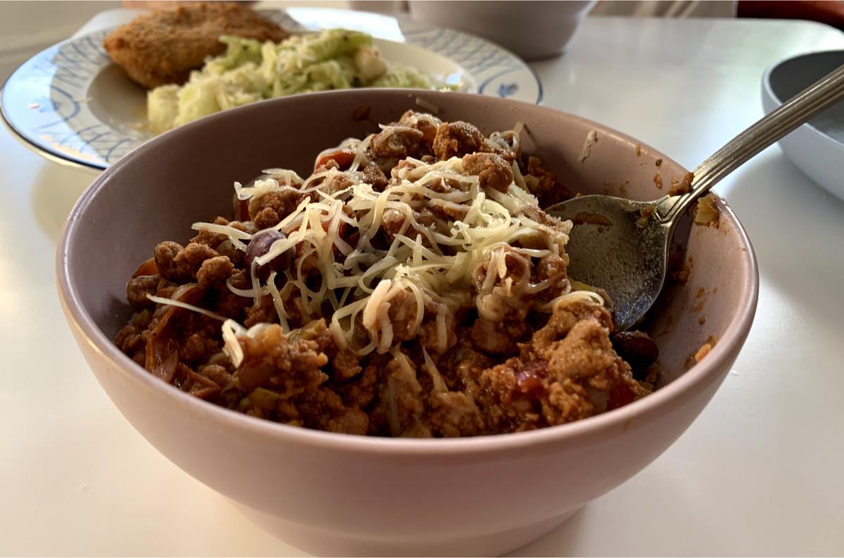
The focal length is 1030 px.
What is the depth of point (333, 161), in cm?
28.4
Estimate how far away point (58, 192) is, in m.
0.359
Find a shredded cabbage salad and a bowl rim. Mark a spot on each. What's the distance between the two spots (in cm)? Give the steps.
Shredded cabbage salad: pixel (278, 74), depth ~ 44.2 cm
Bowl rim: pixel (385, 443), depth ~ 18.5 cm
Difference in the image plane ~ 12.9 cm
Depth difference = 44.2 - 18.5 = 25.7 cm
Total distance = sqrt(difference in the image plane**2 + depth difference**2) = sqrt(12.9**2 + 25.7**2) = 28.8 cm
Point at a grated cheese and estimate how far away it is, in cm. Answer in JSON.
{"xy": [409, 256], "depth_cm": 25.1}
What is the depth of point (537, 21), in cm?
49.3
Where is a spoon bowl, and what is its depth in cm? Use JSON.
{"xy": [616, 252], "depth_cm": 27.7}
